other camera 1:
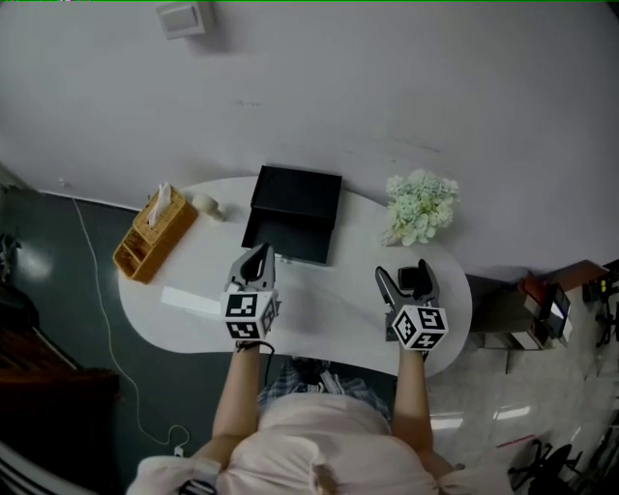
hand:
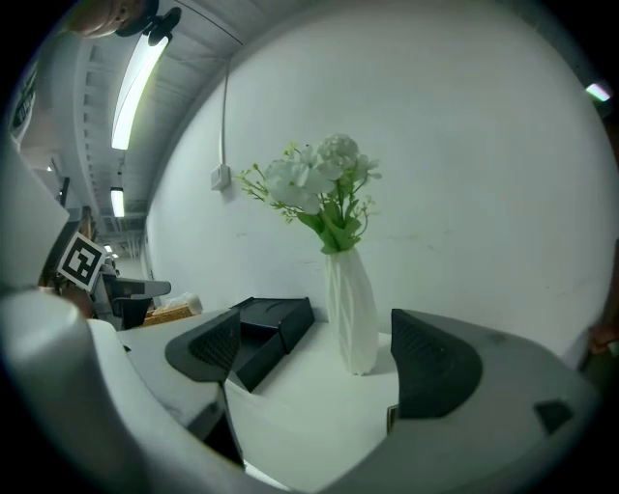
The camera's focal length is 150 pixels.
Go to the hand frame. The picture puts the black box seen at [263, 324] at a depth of 317 millimetres.
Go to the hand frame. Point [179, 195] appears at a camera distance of 859 millimetres.
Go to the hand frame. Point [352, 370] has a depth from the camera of 188 millimetres.
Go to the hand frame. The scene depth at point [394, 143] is 270 millimetres.
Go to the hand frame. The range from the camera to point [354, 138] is 309 millimetres.
